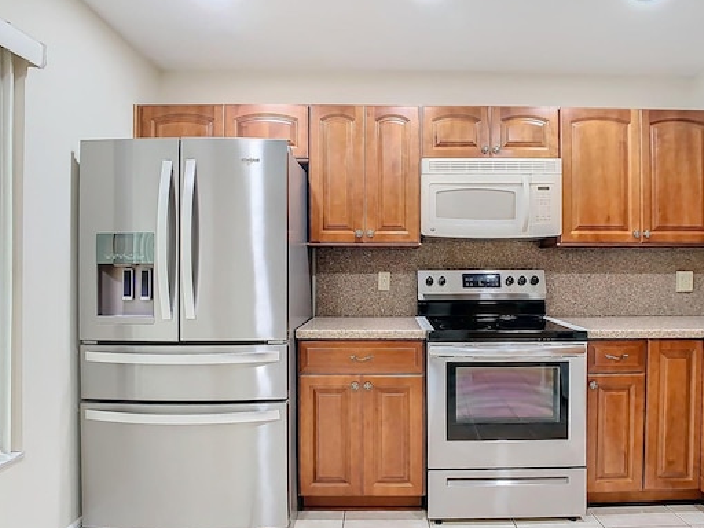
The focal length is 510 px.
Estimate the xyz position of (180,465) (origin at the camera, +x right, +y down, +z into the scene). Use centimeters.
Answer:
(-73, 86, 220)

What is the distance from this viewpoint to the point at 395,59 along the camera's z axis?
2886 millimetres

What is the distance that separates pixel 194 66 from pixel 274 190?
1.31 m

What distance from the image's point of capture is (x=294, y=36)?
2.65 meters

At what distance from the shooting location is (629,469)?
2326 millimetres

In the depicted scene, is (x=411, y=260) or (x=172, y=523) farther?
(x=411, y=260)

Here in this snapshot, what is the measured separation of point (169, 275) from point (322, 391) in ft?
2.83

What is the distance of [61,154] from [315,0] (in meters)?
1.27

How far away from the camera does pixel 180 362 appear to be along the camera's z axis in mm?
2176

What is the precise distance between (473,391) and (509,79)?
6.18ft

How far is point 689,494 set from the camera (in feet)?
7.69

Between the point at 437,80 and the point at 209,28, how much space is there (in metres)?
1.30

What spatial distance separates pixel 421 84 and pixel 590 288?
159 cm

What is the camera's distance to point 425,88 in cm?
305

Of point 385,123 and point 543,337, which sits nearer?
point 543,337

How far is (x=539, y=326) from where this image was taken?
8.11ft

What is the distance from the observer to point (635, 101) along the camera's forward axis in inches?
118

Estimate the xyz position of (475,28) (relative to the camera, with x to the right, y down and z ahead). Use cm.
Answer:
(61, -116, 250)

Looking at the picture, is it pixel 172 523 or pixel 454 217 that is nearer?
pixel 172 523

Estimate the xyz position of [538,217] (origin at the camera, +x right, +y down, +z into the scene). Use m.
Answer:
(0.99, -0.24, 2.63)

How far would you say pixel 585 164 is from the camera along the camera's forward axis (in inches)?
105
